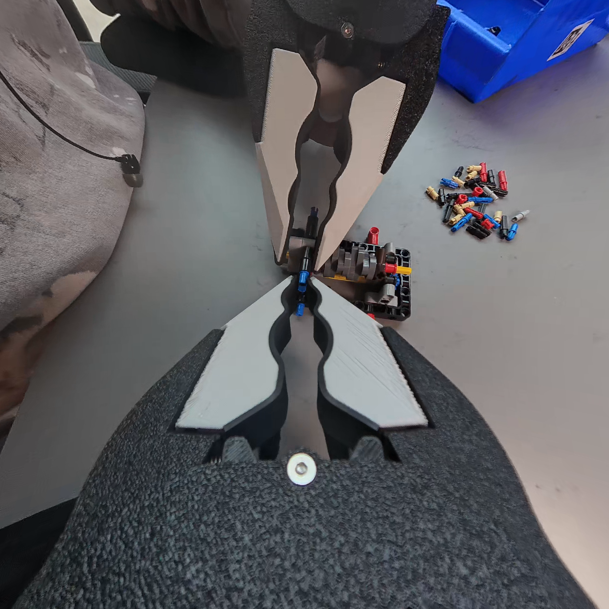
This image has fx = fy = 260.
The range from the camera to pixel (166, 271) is 0.184 metres.
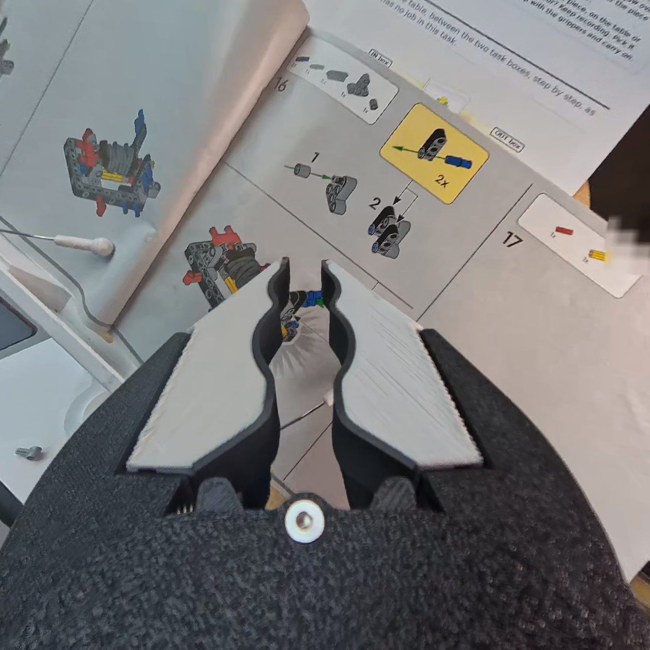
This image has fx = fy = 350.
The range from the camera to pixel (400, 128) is 0.153 metres.
